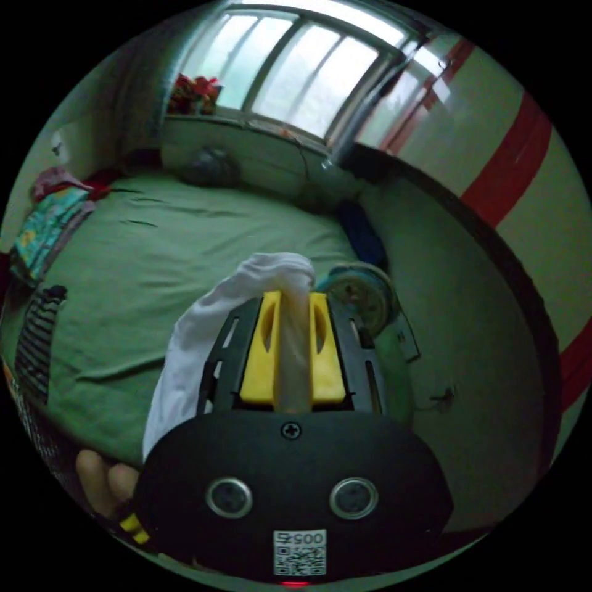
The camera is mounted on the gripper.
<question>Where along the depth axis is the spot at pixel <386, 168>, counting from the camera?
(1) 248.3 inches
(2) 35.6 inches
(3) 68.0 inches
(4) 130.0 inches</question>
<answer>2</answer>
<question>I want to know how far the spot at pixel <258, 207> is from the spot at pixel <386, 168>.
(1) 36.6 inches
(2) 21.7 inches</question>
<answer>1</answer>
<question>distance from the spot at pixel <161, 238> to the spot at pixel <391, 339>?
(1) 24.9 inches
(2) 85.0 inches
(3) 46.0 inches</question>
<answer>3</answer>
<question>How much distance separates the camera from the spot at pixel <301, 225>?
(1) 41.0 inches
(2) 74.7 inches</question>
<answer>1</answer>
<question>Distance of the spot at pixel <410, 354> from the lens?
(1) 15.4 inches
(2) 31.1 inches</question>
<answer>2</answer>
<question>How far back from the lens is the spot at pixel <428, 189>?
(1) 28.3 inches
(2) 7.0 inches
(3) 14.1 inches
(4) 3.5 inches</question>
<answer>1</answer>
